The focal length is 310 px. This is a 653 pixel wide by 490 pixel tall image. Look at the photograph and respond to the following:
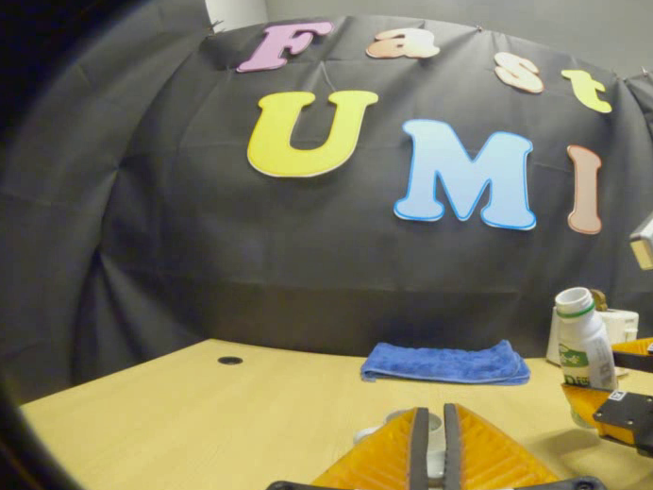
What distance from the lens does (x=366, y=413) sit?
407 mm

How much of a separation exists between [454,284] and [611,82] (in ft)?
3.969

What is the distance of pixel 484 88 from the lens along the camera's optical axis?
736 millimetres

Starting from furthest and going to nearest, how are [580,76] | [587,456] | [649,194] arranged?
[580,76]
[649,194]
[587,456]

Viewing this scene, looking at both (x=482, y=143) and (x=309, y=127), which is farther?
(x=309, y=127)

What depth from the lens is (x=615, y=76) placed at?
2.110 feet

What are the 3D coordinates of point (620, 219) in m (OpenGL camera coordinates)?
(0.861, 0.124, -0.586)

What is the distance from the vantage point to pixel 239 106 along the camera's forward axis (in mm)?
865

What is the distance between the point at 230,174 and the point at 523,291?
2.882 ft

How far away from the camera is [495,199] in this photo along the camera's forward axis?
67.6cm

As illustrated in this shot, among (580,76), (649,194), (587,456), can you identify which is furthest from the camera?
(580,76)

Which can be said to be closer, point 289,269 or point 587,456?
point 587,456

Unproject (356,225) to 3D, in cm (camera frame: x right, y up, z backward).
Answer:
(7.1, 5.5, -73.7)

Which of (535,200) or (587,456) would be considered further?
(535,200)

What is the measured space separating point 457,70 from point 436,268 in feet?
2.414

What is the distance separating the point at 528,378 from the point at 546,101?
3.139 feet

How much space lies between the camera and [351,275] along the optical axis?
725mm

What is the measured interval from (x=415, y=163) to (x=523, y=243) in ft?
1.206

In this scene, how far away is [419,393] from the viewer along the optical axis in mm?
474

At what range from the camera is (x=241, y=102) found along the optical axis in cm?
86.8

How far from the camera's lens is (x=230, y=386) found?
19.77 inches

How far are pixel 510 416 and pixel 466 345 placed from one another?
0.342 m

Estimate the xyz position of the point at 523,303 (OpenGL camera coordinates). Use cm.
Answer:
(49.6, -16.7, -63.6)
